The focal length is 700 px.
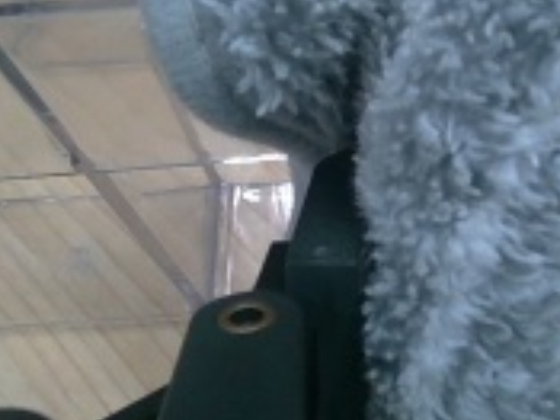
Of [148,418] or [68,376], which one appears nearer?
[148,418]

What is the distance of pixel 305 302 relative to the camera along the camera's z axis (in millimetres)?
78

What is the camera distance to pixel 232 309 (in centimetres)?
7.6

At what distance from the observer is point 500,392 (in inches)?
2.77

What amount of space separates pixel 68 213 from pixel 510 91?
188 millimetres

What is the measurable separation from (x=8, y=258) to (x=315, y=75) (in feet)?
0.553

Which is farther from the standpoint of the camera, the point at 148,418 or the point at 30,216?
the point at 30,216

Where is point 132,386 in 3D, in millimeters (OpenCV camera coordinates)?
(-38, 47, 200)

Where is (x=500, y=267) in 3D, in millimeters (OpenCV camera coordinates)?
(22, 6, 68)

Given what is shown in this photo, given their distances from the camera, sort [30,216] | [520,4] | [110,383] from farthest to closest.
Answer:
[30,216], [110,383], [520,4]

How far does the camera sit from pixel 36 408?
20.3 centimetres

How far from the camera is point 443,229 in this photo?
7.0 cm

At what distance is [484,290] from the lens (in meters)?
0.069

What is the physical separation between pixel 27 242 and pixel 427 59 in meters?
0.186

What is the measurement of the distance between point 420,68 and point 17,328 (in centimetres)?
17.7

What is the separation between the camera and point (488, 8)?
0.211 feet

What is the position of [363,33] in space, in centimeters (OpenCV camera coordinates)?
(0.9, -2.0, 7.7)

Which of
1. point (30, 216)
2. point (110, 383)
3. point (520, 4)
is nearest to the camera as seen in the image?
point (520, 4)

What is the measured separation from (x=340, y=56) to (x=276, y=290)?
0.028 metres

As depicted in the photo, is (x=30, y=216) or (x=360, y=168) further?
(x=30, y=216)

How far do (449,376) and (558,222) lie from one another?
2.0cm

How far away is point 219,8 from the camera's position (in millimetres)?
82

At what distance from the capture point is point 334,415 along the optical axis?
0.081 metres
